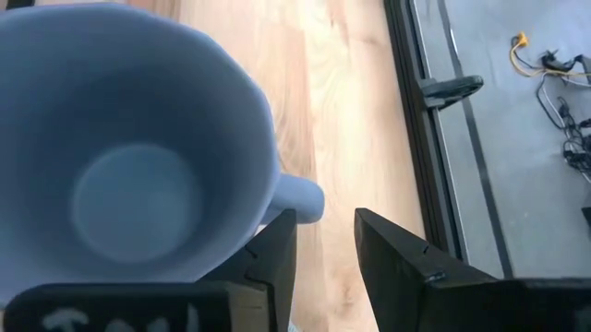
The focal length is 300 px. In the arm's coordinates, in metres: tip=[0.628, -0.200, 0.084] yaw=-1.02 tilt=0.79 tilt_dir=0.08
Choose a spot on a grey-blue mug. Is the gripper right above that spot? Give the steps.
Grey-blue mug: at (144, 184)
Spot straight below the gripper: (310, 222)
Error right in the image ≈ -0.065 m
Error up in the image ≈ 0.025 m
Image right, in the arm's axes = (cos(yaw), sin(yaw)) = (cos(-1.02), sin(-1.02)) = (0.523, -0.852)
Image up, in the arm's axes = (-sin(yaw), cos(yaw)) = (0.852, 0.523)
Move = error right * image right + error up * image up = -0.065 * (0.523, -0.852) + 0.025 * (0.852, 0.523) = (-0.013, 0.068) m
Target = tip + move = (0.628, -0.200) + (-0.013, 0.068) = (0.615, -0.132) m
Length of the move = sqrt((-0.013)^2 + 0.068^2) = 0.069 m
Lined up (within 0.02 m)? 0.069 >= 0.02, so no
